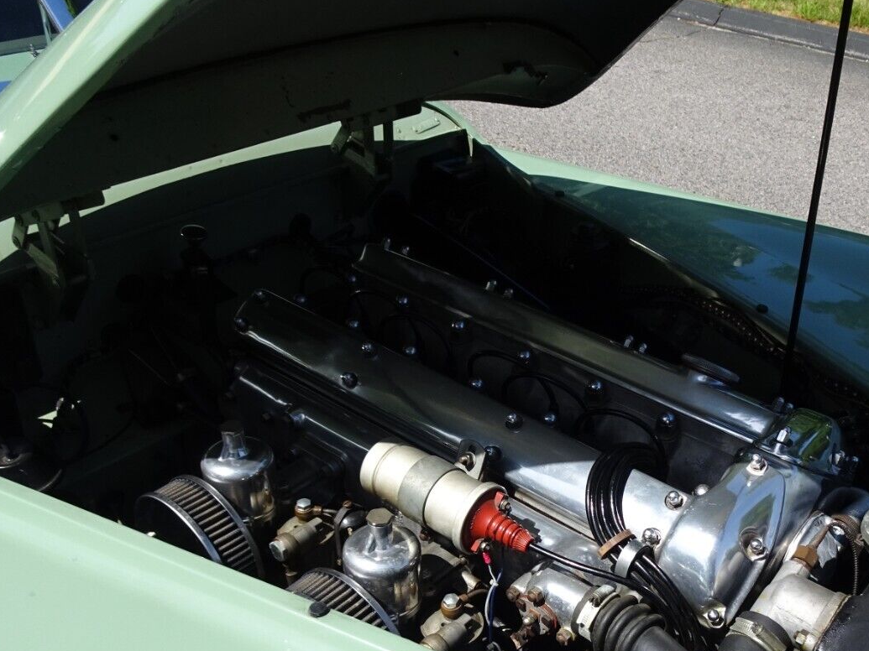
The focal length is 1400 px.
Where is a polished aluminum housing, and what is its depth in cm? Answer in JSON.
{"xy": [542, 455], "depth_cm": 153.7}
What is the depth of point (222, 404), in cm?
169.5
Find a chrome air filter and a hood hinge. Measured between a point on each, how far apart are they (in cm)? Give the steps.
Chrome air filter: pixel (198, 523), depth ≈ 142.6 cm
Hood hinge: pixel (57, 251), depth ≈ 152.8 cm
Difference in the image plane ≈ 34.4 cm
Depth difference = 152.8 - 142.6 = 10.2 cm
Straight-line distance = √(difference in the image plane² + depth difference²) = √(34.4² + 10.2²) = 35.9 cm
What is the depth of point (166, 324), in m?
1.707
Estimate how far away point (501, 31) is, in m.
1.811
